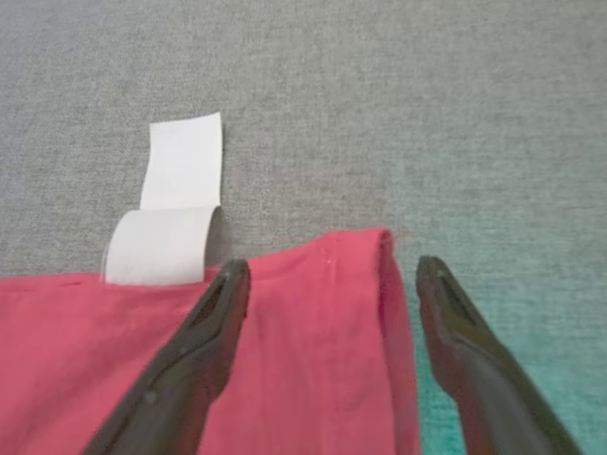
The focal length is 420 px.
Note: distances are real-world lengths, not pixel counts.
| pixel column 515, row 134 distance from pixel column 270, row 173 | 7.4cm |
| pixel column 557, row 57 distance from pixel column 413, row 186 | 6.7cm |
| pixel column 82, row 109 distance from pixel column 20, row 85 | 3.8cm |
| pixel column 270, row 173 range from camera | 13.0cm |
